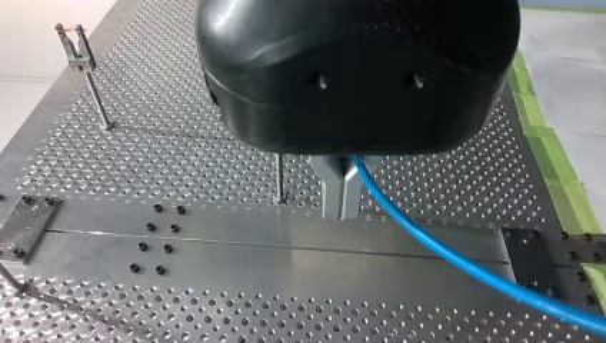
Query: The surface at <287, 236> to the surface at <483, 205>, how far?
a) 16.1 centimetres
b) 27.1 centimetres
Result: b)
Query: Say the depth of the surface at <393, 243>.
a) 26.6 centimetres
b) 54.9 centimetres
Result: b)
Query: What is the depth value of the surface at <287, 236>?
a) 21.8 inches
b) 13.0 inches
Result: a)
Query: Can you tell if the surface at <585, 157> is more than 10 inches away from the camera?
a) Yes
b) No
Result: a)
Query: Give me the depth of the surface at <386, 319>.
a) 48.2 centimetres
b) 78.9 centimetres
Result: a)
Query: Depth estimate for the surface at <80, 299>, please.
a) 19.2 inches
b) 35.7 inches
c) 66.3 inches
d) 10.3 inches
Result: a)
